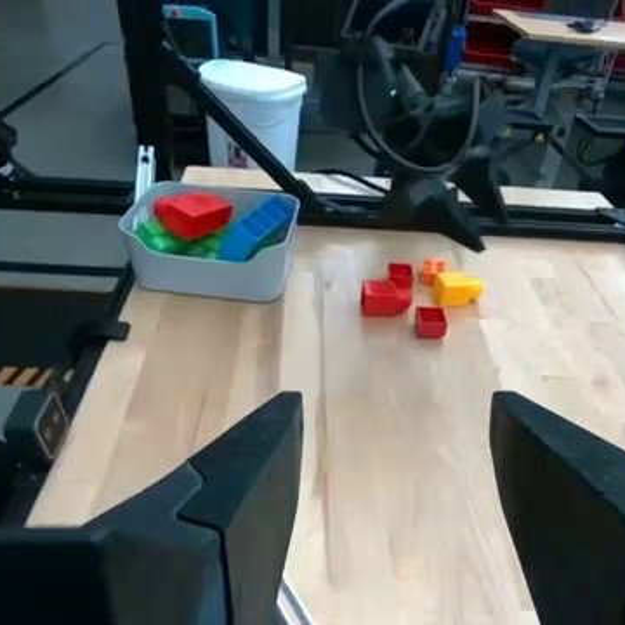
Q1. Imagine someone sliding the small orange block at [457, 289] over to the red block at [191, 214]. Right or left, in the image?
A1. left

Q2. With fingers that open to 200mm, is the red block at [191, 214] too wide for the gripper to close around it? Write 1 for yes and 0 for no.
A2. 0

